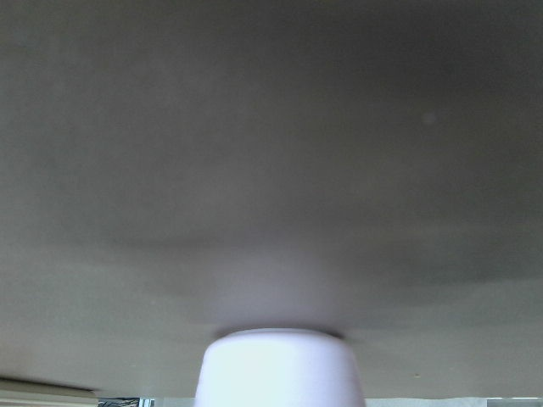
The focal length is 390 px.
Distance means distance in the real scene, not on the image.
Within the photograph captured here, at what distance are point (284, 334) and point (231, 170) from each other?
79mm

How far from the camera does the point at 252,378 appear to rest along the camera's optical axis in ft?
0.35

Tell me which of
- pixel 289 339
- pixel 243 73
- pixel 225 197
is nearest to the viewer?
pixel 243 73

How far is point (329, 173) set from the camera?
0.177ft

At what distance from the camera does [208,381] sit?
0.378ft

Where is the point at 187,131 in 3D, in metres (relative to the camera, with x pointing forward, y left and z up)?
(0.046, 0.010, 0.009)

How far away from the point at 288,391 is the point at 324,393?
10 millimetres

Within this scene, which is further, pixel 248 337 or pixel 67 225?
pixel 248 337

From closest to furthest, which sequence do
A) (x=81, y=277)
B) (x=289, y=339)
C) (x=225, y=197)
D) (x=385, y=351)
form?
1. (x=225, y=197)
2. (x=81, y=277)
3. (x=289, y=339)
4. (x=385, y=351)

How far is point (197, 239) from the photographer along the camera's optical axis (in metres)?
0.07

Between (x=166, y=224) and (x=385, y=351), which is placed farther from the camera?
(x=385, y=351)

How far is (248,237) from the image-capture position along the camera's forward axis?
2.85 inches

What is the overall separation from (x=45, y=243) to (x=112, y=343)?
4.28 inches

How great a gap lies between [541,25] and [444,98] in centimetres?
1.0

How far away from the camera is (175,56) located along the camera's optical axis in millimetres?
37

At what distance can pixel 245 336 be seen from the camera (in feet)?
0.40

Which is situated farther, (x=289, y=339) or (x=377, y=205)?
(x=289, y=339)

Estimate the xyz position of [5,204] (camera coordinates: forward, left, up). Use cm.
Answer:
(6.2, 4.2, 0.0)

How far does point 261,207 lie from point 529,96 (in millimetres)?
37

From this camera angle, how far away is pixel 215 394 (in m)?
0.11

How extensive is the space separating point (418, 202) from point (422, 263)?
0.03 metres

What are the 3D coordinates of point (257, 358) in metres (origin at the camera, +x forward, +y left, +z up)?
(0.111, 0.004, -0.043)

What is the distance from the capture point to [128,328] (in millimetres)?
141
